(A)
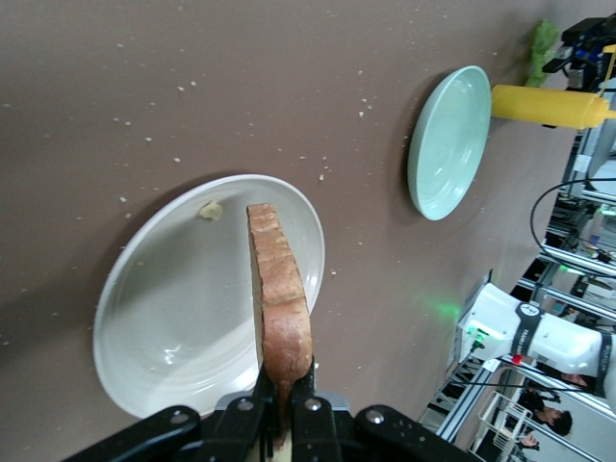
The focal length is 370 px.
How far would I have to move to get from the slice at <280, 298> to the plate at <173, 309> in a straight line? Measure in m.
approx. 0.157 m
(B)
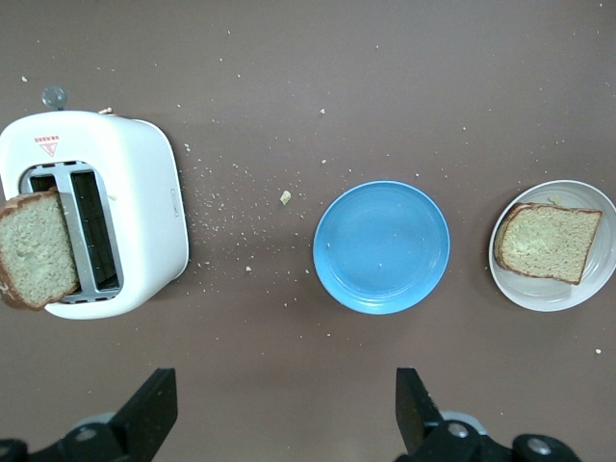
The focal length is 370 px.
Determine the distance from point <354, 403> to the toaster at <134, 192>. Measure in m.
approx. 0.469 m
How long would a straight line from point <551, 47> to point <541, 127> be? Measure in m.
approx. 0.106 m
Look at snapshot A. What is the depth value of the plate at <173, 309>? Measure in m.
approx. 0.273 m
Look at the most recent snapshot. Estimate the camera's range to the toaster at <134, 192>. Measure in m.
approx. 0.391 m
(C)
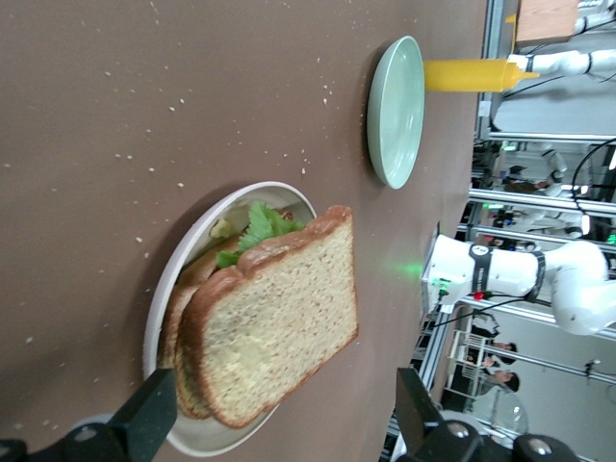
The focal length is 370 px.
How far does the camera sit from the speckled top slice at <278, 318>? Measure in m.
approx. 0.248 m
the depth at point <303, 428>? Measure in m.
approx. 0.449 m
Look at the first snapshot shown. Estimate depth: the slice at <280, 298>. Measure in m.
approx. 0.147 m
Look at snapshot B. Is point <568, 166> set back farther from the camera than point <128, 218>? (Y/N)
Y
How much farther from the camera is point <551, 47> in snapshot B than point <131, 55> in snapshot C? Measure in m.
0.322 m
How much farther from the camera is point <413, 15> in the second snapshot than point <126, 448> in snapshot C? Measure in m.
0.388 m
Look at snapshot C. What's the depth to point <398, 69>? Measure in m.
approx. 0.515 m
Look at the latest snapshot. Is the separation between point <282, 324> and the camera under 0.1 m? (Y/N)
N
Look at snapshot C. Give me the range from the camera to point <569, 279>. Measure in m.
approx. 0.906 m
